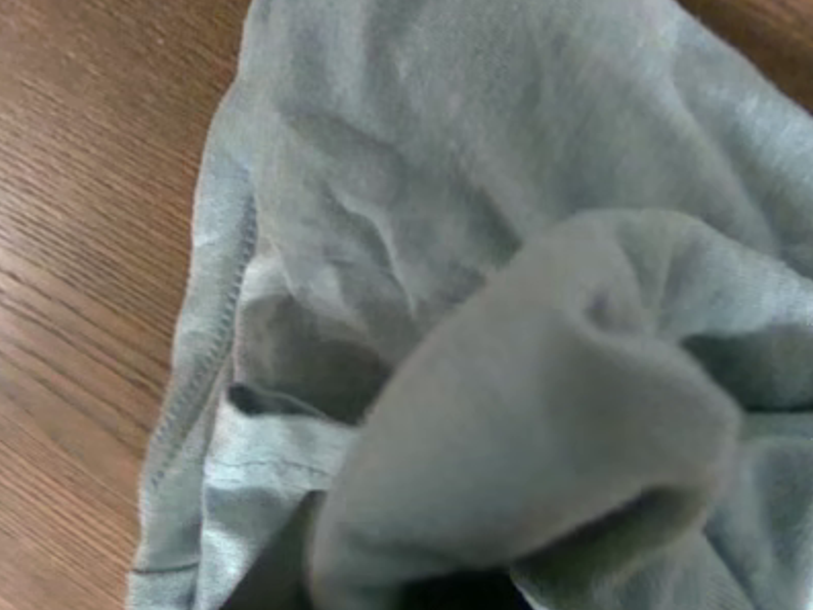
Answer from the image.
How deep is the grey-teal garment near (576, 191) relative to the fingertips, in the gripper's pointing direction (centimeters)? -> Roughly 5.0 centimeters.
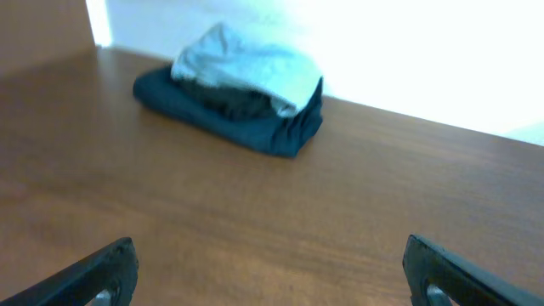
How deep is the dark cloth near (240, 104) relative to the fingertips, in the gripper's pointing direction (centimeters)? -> Roughly 31.0 centimeters.
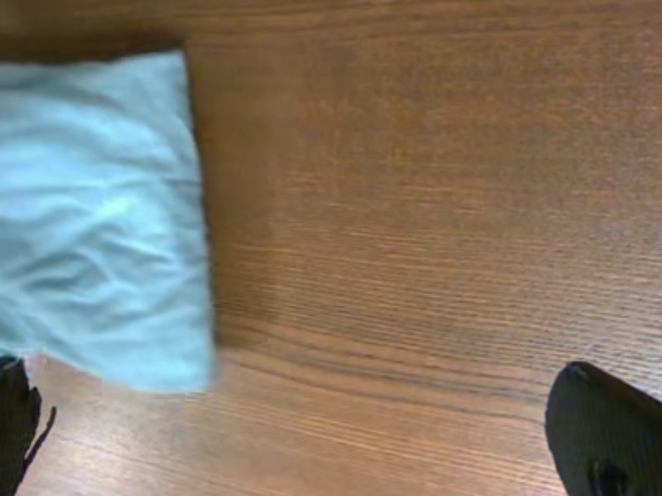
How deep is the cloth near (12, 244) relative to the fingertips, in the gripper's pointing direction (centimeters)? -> Roughly 16.5 centimeters.
